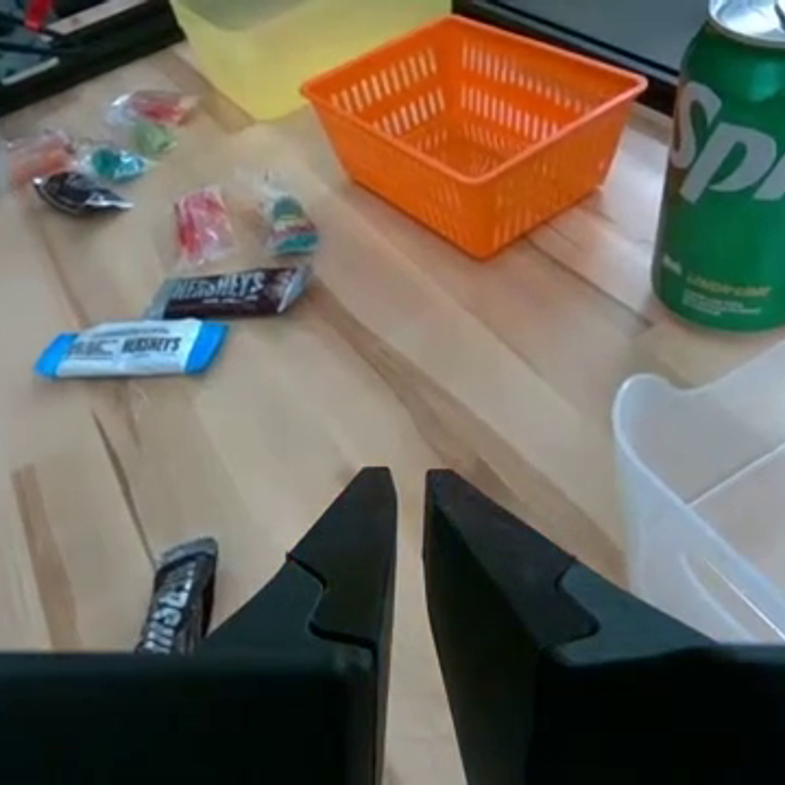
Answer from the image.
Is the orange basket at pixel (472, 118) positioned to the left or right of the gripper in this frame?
Right
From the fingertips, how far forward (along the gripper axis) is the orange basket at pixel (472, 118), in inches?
About 14.8 in
